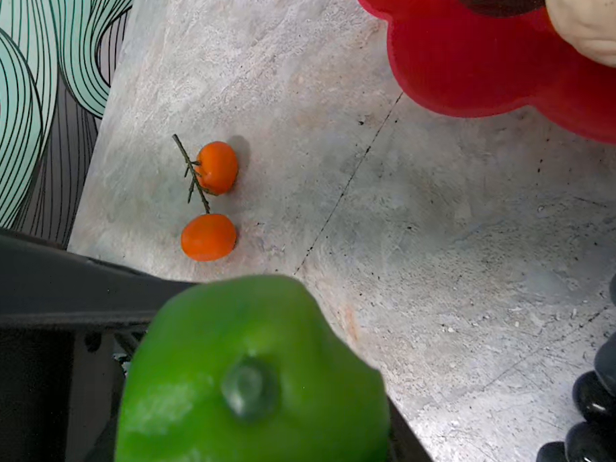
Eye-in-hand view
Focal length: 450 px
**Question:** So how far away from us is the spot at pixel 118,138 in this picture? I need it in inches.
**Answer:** 21.7 inches

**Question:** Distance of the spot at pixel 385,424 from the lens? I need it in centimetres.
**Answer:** 8.3 centimetres

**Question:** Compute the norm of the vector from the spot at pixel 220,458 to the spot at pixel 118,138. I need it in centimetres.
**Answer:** 55.3 centimetres

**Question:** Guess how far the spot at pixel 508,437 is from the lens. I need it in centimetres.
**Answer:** 23.3 centimetres

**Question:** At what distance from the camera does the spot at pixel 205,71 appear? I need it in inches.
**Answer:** 17.2 inches

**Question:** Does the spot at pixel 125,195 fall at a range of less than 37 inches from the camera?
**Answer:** yes

